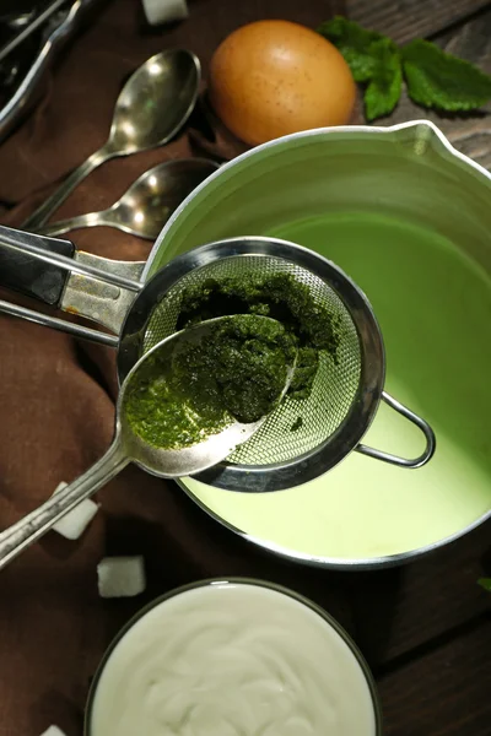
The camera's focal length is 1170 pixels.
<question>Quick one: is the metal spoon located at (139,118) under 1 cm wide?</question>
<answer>no</answer>
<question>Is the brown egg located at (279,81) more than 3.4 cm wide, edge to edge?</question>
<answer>yes</answer>
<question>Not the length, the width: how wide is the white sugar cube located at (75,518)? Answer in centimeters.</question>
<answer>In reality, the white sugar cube located at (75,518) is 1.7 cm wide.</answer>
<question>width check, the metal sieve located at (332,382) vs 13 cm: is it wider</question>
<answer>no</answer>
